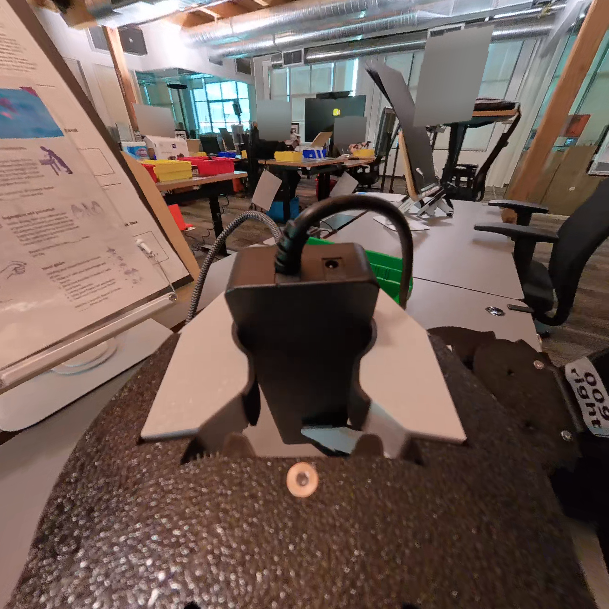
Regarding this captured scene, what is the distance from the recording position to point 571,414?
15.1 centimetres

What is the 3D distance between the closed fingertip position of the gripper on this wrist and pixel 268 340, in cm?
6.6

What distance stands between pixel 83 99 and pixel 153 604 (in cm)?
52.8

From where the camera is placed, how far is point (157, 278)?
1.239ft

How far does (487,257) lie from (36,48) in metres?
1.041

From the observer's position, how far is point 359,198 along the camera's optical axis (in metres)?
0.077

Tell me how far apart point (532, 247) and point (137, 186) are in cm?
114.5

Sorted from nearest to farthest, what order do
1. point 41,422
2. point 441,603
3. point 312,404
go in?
point 441,603 → point 312,404 → point 41,422

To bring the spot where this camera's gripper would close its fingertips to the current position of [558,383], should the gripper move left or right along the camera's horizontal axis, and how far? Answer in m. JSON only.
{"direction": "right", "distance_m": 0.157}

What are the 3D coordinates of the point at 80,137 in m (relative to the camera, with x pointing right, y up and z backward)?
(-0.294, 0.219, -0.335)

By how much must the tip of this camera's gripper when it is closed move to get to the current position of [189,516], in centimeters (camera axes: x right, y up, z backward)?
(-2.0, -5.2, 10.8)

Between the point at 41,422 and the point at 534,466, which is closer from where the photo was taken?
the point at 534,466

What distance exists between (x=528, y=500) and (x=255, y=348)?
82 millimetres

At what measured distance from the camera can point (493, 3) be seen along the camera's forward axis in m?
3.956

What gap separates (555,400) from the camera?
154 mm

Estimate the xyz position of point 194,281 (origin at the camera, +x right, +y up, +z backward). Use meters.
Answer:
(-0.184, 0.038, -0.427)

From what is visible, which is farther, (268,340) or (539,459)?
(539,459)

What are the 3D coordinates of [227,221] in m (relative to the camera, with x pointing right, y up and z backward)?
(-1.110, 1.197, -3.687)

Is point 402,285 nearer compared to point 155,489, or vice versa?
point 155,489

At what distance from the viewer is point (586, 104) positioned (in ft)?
16.130

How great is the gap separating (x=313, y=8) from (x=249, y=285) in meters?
6.782

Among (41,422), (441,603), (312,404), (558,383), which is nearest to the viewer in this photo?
(441,603)

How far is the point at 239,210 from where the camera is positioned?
421.8 centimetres

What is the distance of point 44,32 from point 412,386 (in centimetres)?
59.2

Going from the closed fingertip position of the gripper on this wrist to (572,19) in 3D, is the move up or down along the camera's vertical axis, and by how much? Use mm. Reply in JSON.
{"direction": "up", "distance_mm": 3866}

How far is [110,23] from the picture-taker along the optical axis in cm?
426.1

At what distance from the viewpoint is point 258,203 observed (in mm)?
3423
